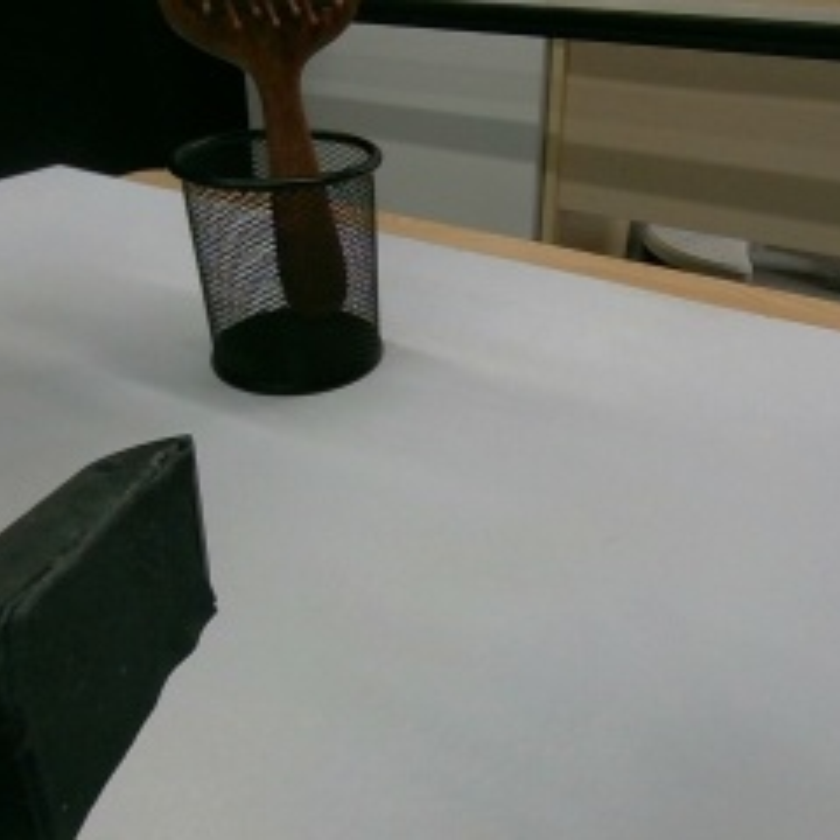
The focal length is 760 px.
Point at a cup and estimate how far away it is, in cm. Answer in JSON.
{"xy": [274, 264], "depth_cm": 31.1}
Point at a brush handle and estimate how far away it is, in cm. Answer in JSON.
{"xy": [299, 194], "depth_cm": 29.8}
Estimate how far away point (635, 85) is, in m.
1.40
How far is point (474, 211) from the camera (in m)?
1.65
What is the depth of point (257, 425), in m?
0.32
